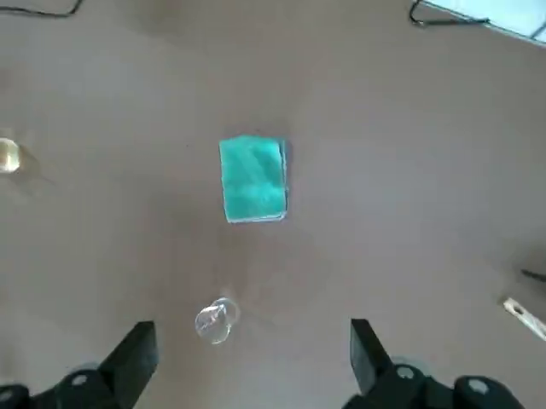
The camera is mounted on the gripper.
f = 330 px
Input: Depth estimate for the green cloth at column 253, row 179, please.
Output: 57.9 centimeters.
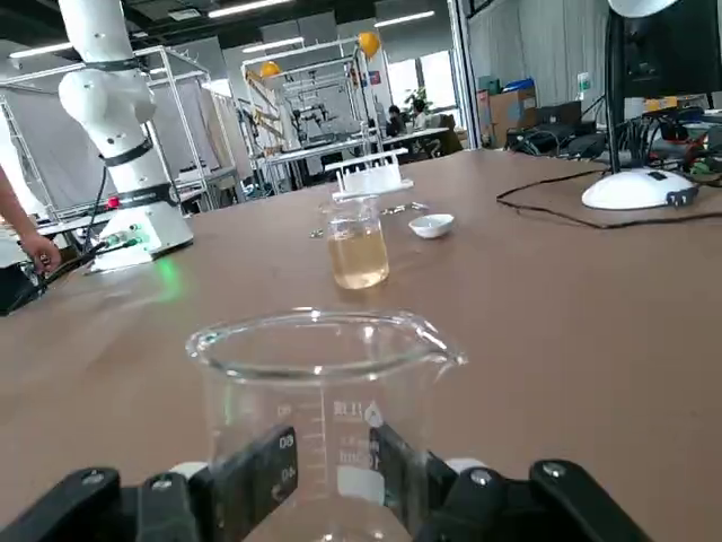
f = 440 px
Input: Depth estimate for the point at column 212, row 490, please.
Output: 10.3 centimeters.
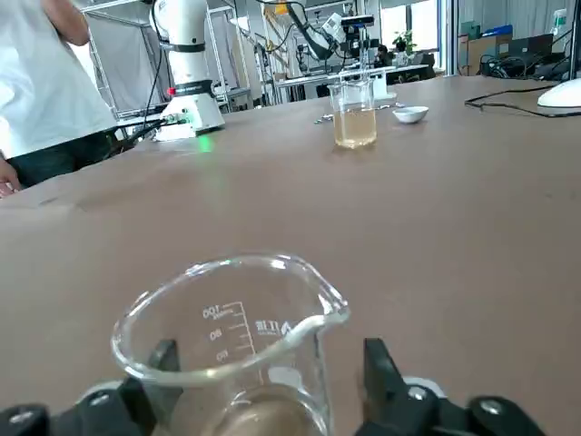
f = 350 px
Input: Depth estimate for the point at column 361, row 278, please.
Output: 22.9 centimeters.
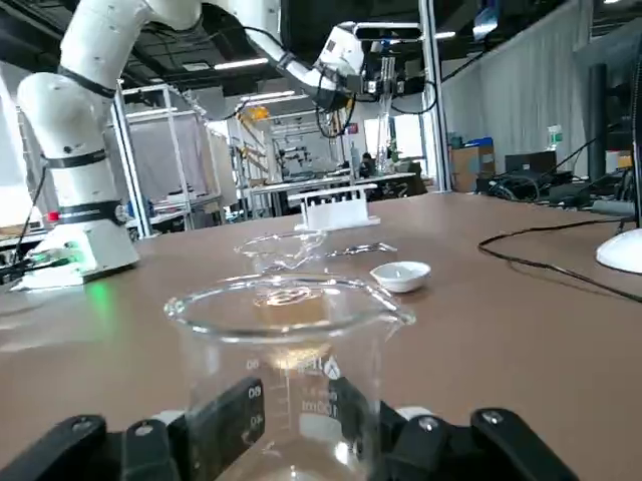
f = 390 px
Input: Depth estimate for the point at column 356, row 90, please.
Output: 68.8 centimeters.
